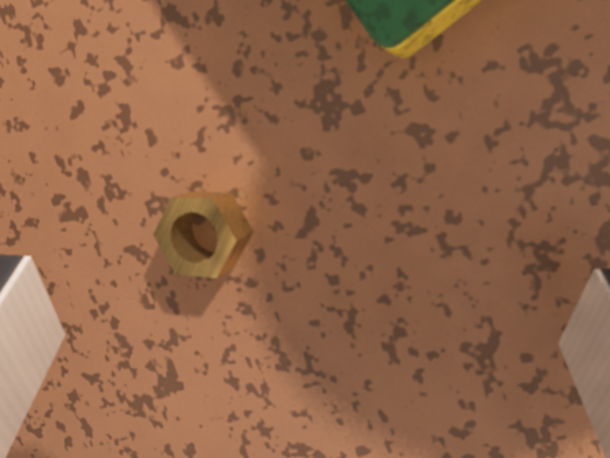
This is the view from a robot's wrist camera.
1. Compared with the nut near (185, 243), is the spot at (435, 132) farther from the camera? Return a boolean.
False
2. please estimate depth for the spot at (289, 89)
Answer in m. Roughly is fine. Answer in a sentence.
In camera coordinates, the spot at (289, 89) has a depth of 0.12 m.
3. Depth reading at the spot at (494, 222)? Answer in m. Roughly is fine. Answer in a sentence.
The spot at (494, 222) lies at roughly 0.12 m from the camera.
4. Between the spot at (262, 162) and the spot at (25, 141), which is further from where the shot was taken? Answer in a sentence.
Measured from the camera, the farther of the spot at (25, 141) and the spot at (262, 162) is the spot at (25, 141).
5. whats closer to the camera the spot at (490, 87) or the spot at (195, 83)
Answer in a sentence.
For the spot at (490, 87) versus the spot at (195, 83), closer to the camera is the spot at (490, 87).
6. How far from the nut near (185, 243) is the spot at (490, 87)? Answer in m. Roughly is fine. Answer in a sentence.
Taking depth into account, the spot at (490, 87) and the nut near (185, 243) are 0.08 m apart.
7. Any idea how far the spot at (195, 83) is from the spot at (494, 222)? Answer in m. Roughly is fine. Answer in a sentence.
The segment joining the spot at (195, 83) and the spot at (494, 222) has a length of 0.08 m.
